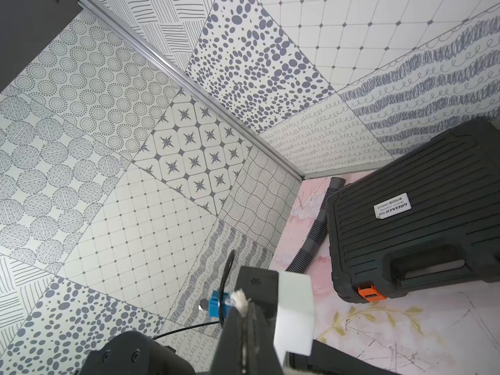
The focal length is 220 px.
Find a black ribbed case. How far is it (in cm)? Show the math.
Pixel: (435, 212)
Endpoints: (431, 138), (454, 283)
Apparent size = √((454 − 431)² + (283 − 138)²) = 147 px
Physical size ≈ 28.5 cm
Distance = focal length × physical size / apparent size = 220 × 28.5 / 147 = 42.7 cm
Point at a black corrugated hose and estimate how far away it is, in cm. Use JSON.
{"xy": [315, 236], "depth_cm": 68.6}
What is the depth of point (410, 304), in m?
0.440
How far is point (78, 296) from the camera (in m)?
0.629
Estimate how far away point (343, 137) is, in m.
0.683
